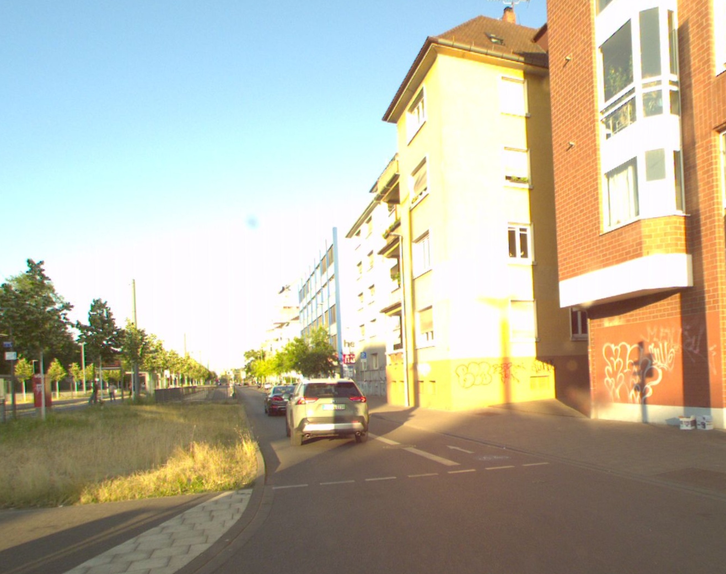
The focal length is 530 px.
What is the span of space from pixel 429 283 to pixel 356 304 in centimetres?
2691

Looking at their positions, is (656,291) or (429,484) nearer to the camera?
(429,484)

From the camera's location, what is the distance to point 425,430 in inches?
610

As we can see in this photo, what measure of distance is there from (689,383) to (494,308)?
11.5m

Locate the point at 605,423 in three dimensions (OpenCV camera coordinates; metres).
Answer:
(6.33, 3.42, 12.76)

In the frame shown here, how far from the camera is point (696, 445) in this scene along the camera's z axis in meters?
8.54

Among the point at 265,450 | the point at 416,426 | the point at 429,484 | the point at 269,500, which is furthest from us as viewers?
the point at 416,426

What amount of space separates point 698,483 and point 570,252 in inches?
367

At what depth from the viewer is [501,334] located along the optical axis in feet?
73.4

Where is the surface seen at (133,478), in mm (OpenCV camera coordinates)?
(-3373, 2867, 8518)

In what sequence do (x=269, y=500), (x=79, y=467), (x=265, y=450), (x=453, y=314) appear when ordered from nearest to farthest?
(x=269, y=500)
(x=79, y=467)
(x=265, y=450)
(x=453, y=314)

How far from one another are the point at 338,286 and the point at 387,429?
44240mm

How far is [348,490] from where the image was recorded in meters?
7.11

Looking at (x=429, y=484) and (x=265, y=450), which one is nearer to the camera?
(x=429, y=484)

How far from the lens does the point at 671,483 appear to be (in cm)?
627

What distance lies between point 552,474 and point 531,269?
16874 millimetres

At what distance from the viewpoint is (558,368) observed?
2262 centimetres

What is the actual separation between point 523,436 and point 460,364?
9.66 m

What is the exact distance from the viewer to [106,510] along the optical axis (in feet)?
22.5

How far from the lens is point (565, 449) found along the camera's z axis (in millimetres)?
9610

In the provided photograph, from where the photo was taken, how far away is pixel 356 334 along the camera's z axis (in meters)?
51.1

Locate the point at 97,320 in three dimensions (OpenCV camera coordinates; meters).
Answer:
(-13.69, 1.98, 31.80)
